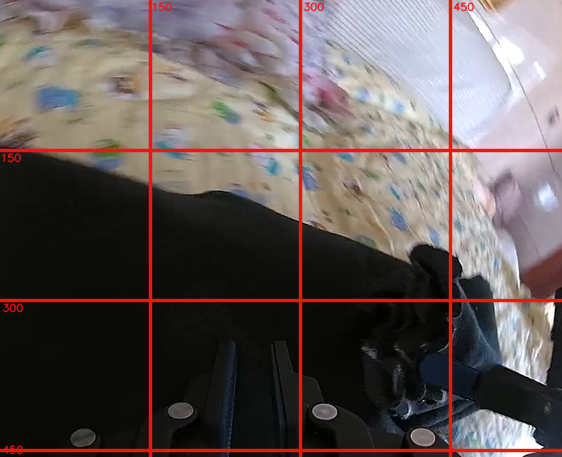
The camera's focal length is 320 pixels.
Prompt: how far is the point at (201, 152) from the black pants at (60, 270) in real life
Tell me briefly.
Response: About 145 mm apart.

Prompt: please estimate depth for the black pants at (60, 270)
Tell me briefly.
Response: It's roughly 100 mm from the lens.

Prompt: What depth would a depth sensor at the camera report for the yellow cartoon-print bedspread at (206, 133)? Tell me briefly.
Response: Maybe 236 mm.

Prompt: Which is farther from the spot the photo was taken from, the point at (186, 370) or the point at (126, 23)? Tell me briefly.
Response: The point at (126, 23) is further.

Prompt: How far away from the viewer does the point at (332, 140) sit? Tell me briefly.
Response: Approximately 377 mm.

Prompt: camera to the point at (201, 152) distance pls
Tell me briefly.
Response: Looks like 224 mm.

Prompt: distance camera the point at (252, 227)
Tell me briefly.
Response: Around 169 mm.

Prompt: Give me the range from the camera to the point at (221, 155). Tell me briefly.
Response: Around 234 mm.

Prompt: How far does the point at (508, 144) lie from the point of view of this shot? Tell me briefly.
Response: 1225 mm, roughly.

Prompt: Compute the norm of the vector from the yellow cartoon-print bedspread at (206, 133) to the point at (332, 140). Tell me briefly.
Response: I get 186 mm.

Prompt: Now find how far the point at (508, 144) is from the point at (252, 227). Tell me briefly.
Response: Around 1586 mm.

